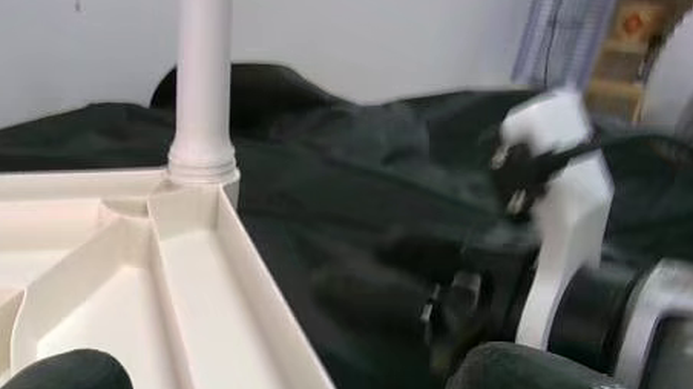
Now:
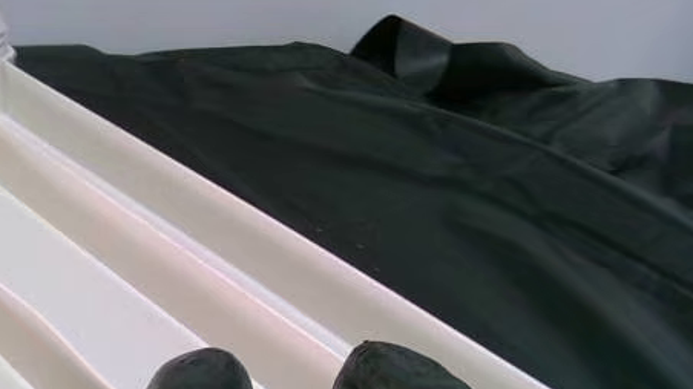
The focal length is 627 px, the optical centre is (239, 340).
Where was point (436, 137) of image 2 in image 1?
hidden
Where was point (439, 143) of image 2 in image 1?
hidden
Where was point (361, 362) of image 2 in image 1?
on the gripper
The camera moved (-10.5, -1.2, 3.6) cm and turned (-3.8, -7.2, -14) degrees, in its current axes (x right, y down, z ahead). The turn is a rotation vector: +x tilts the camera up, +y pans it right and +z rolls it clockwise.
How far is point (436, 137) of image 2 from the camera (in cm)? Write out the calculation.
Same point in image 1: hidden, so can't triangulate
Depth ≈ 42.0 cm
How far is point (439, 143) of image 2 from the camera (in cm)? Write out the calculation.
Same point in image 1: hidden, so can't triangulate
Depth ≈ 41.4 cm
